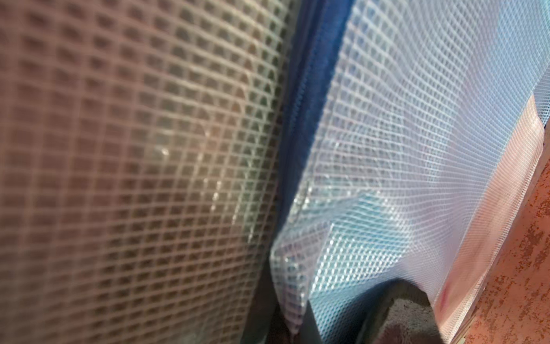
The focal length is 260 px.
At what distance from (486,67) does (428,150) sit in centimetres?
4.7

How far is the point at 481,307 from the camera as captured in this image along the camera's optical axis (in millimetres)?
572

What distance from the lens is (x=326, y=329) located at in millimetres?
114

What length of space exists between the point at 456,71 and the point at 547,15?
10.2 centimetres

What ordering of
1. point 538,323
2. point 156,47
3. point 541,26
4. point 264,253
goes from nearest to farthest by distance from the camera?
point 156,47
point 264,253
point 541,26
point 538,323

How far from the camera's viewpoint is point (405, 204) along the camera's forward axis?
4.27 inches

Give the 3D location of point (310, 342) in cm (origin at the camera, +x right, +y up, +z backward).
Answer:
(1.0, -4.4, -7.4)

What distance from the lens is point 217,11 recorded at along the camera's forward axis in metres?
0.05

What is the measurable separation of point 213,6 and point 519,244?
2.385 ft

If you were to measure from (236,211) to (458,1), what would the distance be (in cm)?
8.8

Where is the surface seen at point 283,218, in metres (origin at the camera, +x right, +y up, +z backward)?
(0.003, -0.012, -0.071)

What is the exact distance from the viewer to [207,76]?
5.0cm

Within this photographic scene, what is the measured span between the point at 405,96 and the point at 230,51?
0.177 feet

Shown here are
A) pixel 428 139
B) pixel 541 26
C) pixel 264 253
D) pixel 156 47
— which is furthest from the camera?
pixel 541 26

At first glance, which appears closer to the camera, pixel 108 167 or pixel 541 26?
pixel 108 167

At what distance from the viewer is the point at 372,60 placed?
0.06 metres

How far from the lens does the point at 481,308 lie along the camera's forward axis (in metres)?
0.57

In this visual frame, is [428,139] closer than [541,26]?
Yes

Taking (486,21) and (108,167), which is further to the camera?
(486,21)

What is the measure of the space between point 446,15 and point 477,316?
735mm

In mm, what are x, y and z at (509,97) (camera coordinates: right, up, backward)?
(136, 41, -143)

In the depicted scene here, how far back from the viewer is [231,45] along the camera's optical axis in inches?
1.96

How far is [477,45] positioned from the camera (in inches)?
3.73
